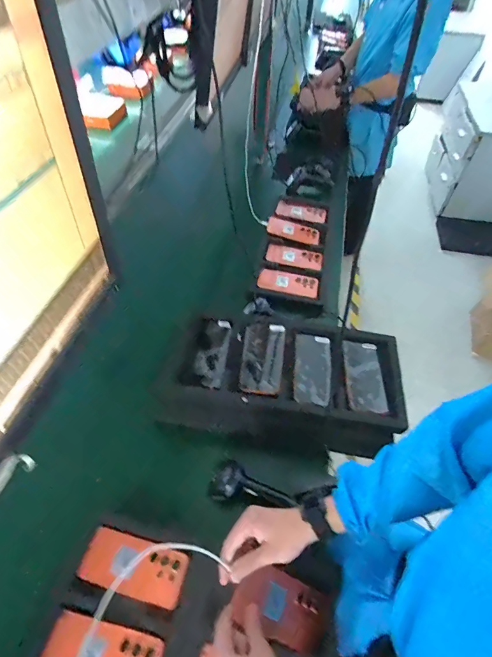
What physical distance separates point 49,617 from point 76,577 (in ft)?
0.19

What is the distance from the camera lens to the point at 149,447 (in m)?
0.71

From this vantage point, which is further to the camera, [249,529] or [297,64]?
[297,64]

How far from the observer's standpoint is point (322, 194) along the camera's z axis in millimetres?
1486

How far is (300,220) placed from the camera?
49.60 inches

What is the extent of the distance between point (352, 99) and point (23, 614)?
210.9 cm

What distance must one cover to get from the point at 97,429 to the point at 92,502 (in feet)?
0.43

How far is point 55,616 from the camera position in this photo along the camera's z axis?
22.53 inches

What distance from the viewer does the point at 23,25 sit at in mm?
225

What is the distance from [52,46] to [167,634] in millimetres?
766

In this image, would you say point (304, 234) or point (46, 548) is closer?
point (46, 548)

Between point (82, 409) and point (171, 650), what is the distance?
0.42m

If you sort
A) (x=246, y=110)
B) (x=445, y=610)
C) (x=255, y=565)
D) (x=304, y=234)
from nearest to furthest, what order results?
(x=445, y=610), (x=255, y=565), (x=246, y=110), (x=304, y=234)

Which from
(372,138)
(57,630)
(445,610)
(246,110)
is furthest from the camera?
(372,138)

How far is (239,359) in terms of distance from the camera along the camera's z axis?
781 millimetres

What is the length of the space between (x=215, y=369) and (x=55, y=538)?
1.344 ft

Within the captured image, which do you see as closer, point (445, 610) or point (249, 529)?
point (445, 610)

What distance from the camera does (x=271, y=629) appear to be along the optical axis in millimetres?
507

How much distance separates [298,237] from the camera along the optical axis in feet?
3.98

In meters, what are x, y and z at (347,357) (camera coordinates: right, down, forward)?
(0.225, 0.065, 0.793)

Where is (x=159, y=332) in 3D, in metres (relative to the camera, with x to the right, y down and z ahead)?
(-0.191, 0.008, 0.781)

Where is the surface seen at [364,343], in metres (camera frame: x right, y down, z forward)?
(0.272, 0.034, 0.814)

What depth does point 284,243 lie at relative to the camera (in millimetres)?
1191
